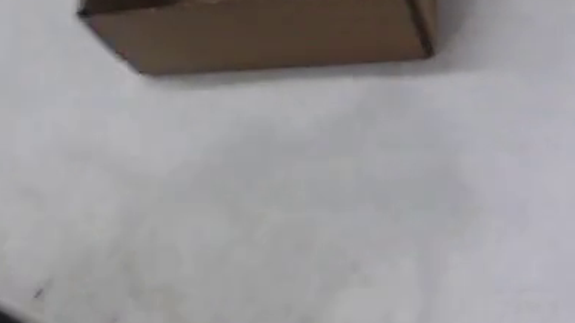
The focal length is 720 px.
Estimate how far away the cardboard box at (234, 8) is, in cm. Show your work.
Real size ≈ 15.5 cm
Edges: (77, 8), (436, 8)
Apparent size = 436 - 77 = 359 px
Distance from the camera = focal length · real size / apparent size = 720 · 15.5 / 359 = 31.1 cm
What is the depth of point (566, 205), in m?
0.276
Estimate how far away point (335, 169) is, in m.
0.313
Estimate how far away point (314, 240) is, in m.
0.306
